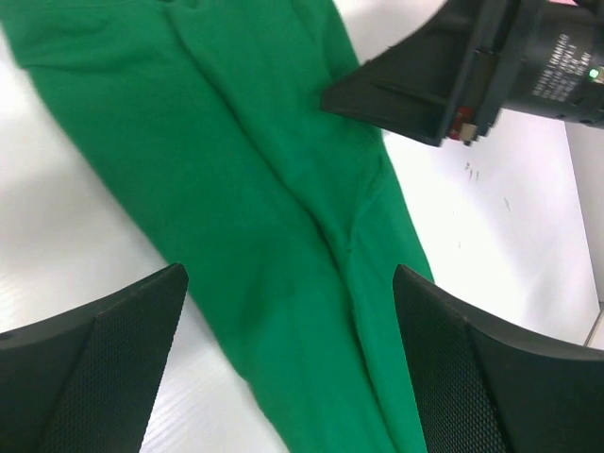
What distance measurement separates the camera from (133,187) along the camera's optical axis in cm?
19.6

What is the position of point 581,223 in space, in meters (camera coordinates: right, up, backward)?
(0.474, 0.012, -0.621)

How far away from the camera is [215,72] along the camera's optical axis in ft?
0.711

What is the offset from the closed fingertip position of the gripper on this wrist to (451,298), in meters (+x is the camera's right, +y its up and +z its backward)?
(0.050, -0.003, 0.042)

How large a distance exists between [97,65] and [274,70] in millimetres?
104

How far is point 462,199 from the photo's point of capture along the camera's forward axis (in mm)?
399

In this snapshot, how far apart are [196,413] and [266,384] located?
47mm

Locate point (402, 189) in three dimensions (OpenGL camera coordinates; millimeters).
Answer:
(91, 37, -337)

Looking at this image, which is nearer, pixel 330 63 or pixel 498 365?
pixel 498 365

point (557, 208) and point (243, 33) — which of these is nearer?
point (243, 33)

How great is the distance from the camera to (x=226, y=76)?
0.221 m

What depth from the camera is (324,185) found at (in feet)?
0.884

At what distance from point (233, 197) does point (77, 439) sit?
0.163 metres

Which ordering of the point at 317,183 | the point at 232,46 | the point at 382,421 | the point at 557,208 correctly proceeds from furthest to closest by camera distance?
the point at 557,208 > the point at 382,421 > the point at 317,183 > the point at 232,46

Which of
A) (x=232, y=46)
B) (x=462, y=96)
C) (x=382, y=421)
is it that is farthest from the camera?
(x=382, y=421)

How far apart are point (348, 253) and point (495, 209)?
0.863 ft

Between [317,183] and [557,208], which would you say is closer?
[317,183]

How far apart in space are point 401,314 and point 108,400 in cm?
9.7

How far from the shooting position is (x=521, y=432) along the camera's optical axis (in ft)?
0.214

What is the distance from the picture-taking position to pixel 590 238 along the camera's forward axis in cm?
64.2

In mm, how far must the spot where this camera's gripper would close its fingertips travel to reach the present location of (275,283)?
99

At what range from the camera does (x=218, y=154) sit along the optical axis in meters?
0.223

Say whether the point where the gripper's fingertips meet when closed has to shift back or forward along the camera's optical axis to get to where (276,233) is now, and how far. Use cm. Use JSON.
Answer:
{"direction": "forward", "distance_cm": 9.7}

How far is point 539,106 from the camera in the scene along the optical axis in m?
0.206

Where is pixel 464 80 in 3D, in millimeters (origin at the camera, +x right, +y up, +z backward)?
(86, 79, -195)

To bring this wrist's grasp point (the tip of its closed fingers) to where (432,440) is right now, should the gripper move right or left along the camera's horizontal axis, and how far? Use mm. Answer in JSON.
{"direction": "right", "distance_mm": 43}

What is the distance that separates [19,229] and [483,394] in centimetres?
19.7
